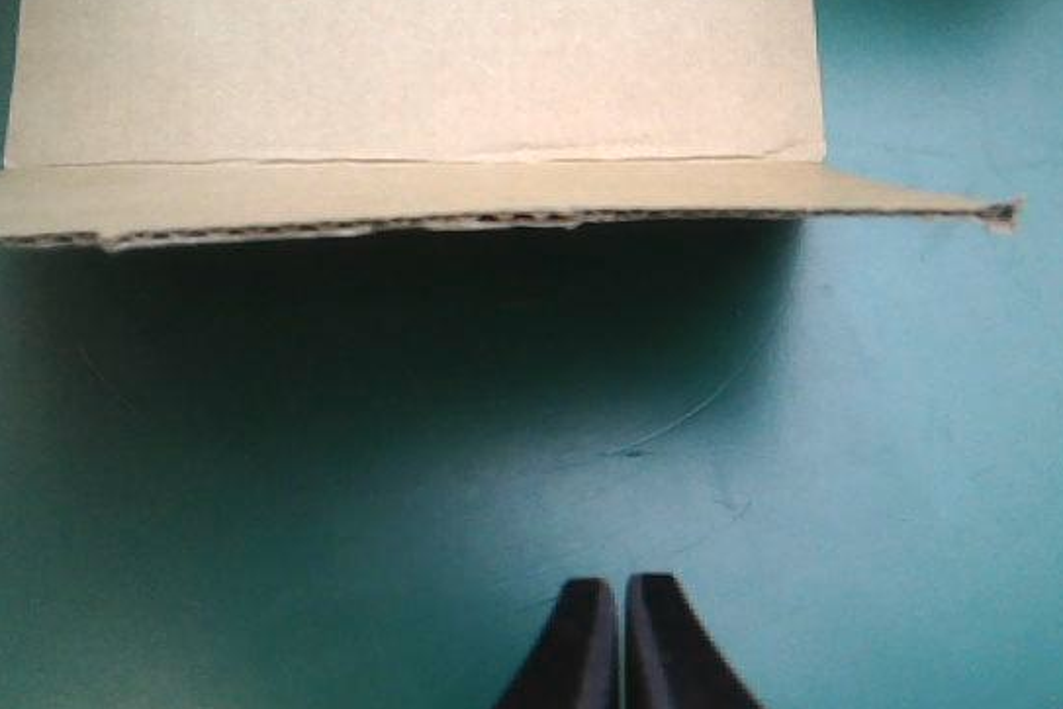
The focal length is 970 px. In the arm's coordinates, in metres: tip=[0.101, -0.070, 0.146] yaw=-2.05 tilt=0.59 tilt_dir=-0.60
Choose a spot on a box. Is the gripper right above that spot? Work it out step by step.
Box: at (210, 108)
Spot straight below the gripper: (594, 636)
Gap right in the picture: about -0.079 m
Gap up in the picture: about 0.112 m
Picture right, in the arm's axes = (cos(yaw), sin(yaw)) = (cos(-2.05), sin(-2.05)) = (-0.461, -0.887)
Picture up, in the arm's axes = (-sin(yaw), cos(yaw)) = (0.887, -0.461)
Move = gap right * picture right + gap up * picture up = -0.079 * (-0.461, -0.887) + 0.112 * (0.887, -0.461) = (0.136, 0.018) m
New position = tip + move = (0.101, -0.070) + (0.136, 0.018) = (0.237, -0.052) m
Length of the move = sqrt(0.136^2 + 0.018^2) = 0.137 m
Lined up (within 0.02 m)? 0.137 >= 0.02, so no
